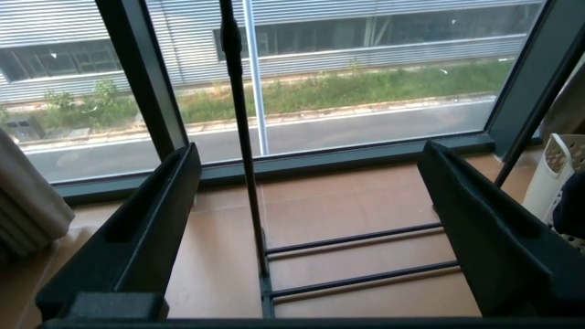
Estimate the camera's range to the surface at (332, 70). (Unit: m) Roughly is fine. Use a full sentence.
In camera coordinates, the surface at (332, 70) has a depth of 1.23 m.
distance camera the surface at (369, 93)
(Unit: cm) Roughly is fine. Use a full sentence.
The camera sees the surface at (369, 93) at a depth of 132 cm.
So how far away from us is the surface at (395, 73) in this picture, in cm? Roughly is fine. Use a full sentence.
The camera is separated from the surface at (395, 73) by 127 cm.
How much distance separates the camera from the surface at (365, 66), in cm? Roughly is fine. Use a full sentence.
The surface at (365, 66) appears at a camera distance of 124 cm.
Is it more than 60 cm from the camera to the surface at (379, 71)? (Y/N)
Y
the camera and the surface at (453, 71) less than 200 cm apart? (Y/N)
Y
